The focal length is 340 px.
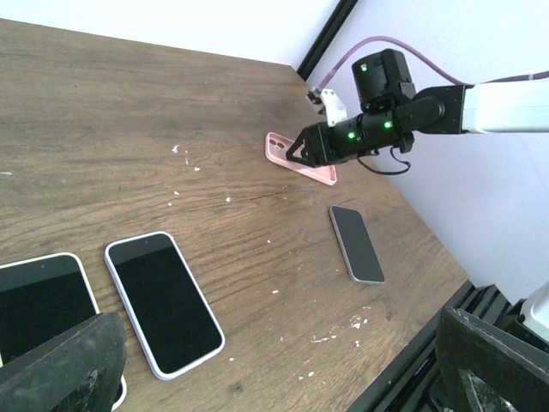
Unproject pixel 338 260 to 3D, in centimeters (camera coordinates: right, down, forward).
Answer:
(9.5, 8.1, 53.1)

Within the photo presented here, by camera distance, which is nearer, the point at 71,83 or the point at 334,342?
the point at 334,342

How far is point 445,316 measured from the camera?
90mm

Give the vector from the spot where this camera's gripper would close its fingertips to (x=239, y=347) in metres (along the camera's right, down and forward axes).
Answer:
(-0.042, 0.115, 0.268)

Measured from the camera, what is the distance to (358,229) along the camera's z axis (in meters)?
0.596

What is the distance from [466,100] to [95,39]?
591 mm

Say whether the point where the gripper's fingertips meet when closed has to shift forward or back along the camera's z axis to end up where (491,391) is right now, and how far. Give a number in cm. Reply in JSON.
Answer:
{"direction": "back", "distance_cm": 1.9}

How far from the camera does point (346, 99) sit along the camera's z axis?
90.8cm

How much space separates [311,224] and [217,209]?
0.539 feet

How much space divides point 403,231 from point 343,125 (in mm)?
293

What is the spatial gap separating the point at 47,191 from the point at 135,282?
14.5 cm

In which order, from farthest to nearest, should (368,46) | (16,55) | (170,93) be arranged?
(368,46)
(170,93)
(16,55)

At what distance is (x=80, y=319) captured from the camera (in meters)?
0.293

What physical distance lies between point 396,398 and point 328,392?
11.1 centimetres

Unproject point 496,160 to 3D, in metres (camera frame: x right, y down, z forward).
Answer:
(0.451, -0.101, 0.688)

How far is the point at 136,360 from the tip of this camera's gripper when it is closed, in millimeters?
270

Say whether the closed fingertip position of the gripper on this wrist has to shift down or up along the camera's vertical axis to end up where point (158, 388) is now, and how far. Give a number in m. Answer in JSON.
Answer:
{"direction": "down", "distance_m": 0.128}

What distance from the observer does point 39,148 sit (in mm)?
392

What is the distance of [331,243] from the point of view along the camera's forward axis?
21.61 inches

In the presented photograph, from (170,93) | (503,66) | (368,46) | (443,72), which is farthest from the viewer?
(368,46)

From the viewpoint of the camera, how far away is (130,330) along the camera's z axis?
1.049 feet

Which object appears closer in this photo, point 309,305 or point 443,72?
point 309,305

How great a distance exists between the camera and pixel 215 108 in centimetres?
62.6

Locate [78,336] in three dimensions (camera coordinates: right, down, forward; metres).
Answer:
(-0.045, 0.029, 0.076)

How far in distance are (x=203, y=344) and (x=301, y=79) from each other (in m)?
0.778

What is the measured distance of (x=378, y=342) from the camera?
46.7cm
